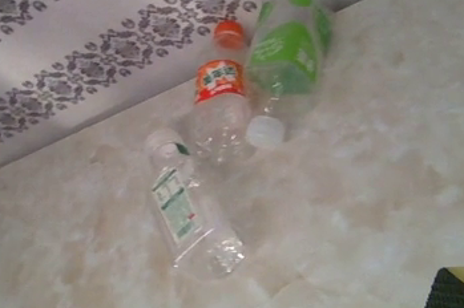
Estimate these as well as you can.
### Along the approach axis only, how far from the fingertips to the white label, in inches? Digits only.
10.5

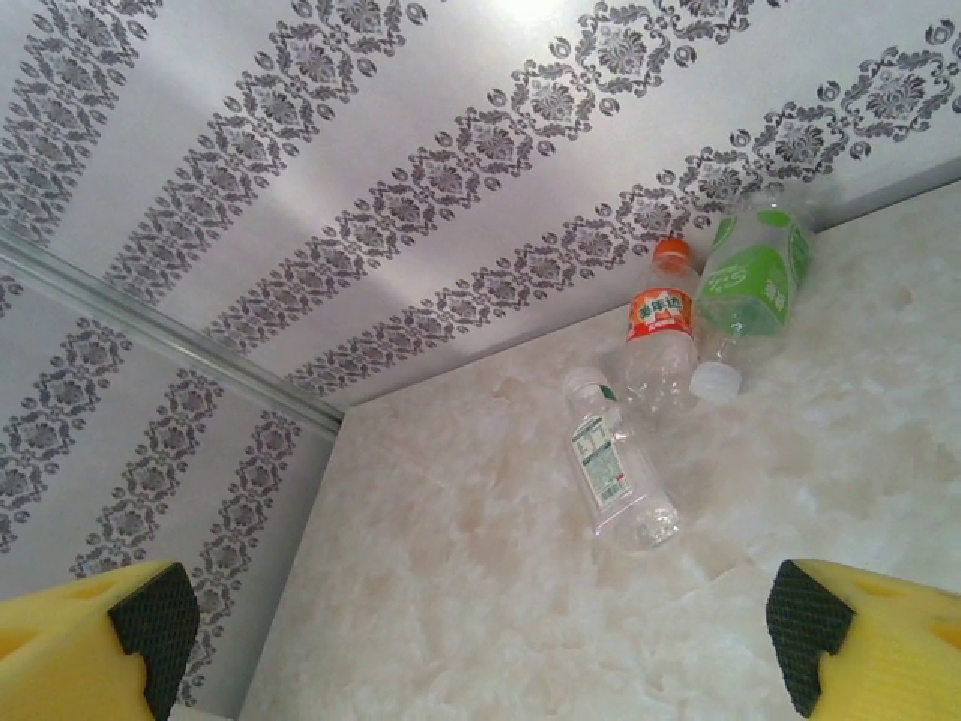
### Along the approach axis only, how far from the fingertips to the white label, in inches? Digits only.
11.7

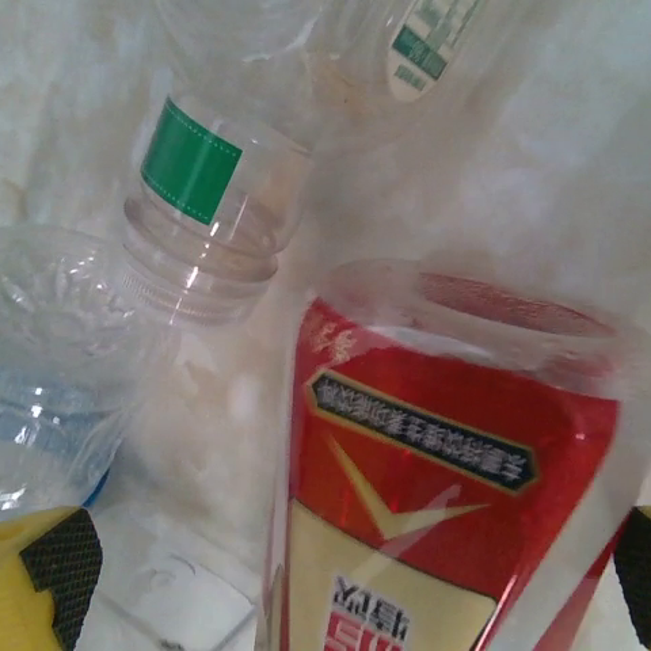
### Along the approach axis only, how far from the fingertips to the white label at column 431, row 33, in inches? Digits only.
1.9

